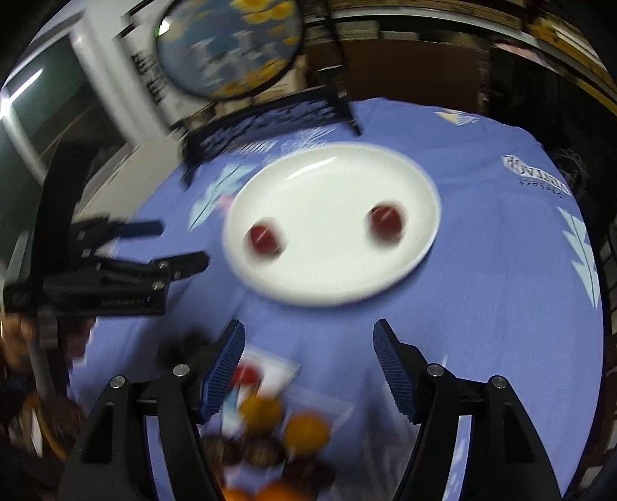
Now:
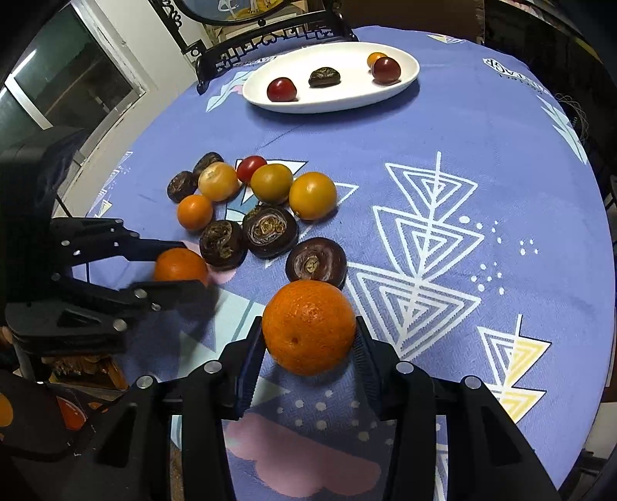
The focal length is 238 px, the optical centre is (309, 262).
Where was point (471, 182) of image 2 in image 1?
hidden
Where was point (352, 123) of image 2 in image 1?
[352, 310]
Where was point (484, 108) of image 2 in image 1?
[504, 263]
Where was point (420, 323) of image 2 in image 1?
out of view
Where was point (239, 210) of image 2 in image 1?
[234, 412]
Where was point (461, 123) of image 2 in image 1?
[475, 302]
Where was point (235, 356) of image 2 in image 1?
on the gripper
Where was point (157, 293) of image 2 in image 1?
moved
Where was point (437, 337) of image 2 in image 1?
out of view
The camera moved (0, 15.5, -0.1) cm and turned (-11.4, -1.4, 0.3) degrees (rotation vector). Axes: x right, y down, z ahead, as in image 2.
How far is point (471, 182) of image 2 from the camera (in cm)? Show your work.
In image 1: hidden, so can't triangulate
Depth by eye: about 16.5 cm
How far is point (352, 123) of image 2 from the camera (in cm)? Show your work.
In image 1: (352, 310)
Lens distortion: too large to triangulate
Depth by eye: about 22.8 cm
